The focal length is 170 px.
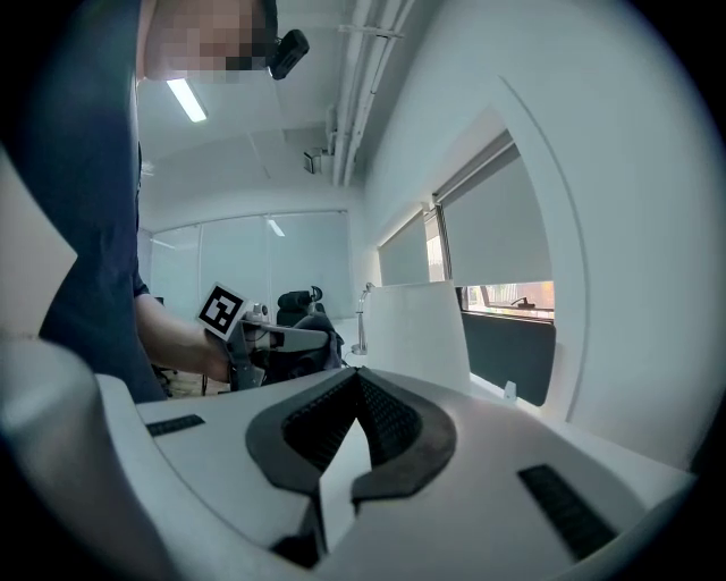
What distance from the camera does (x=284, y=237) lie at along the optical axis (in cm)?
240.1

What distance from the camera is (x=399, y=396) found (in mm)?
73

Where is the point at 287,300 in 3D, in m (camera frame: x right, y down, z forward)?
(-0.718, 0.124, 1.562)

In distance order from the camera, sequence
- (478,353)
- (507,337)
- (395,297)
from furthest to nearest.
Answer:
1. (478,353)
2. (507,337)
3. (395,297)

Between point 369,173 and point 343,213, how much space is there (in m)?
0.742

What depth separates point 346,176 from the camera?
239.7cm

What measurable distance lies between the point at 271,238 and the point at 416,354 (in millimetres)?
2730

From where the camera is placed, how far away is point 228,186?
2164 mm

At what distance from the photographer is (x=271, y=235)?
7.739ft

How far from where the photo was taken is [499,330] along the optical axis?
0.469 m

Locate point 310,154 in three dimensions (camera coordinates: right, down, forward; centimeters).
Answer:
(-81.4, -206.1, 222.2)

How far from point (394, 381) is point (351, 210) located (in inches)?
112.29

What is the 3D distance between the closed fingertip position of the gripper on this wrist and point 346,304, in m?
2.467

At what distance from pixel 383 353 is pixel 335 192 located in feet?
9.611

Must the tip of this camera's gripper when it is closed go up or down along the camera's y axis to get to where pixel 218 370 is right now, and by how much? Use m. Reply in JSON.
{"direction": "down", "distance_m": 0.062}

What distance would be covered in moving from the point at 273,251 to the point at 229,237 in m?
0.781

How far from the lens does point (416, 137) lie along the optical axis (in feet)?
2.965

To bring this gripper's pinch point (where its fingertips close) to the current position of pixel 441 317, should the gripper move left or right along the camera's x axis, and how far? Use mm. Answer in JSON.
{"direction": "right", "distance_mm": 95}

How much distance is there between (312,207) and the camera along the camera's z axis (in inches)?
98.03

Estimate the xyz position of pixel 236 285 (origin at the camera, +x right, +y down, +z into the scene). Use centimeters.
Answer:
(-187.7, -2.7, 222.2)

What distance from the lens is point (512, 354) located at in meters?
0.410

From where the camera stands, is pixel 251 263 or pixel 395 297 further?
pixel 251 263

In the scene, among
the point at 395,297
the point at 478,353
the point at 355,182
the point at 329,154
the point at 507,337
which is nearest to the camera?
the point at 395,297

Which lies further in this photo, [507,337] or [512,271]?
[512,271]

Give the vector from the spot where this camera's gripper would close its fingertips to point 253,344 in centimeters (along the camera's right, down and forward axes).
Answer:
(-14.1, 2.5, 9.8)

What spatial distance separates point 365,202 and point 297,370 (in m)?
2.795
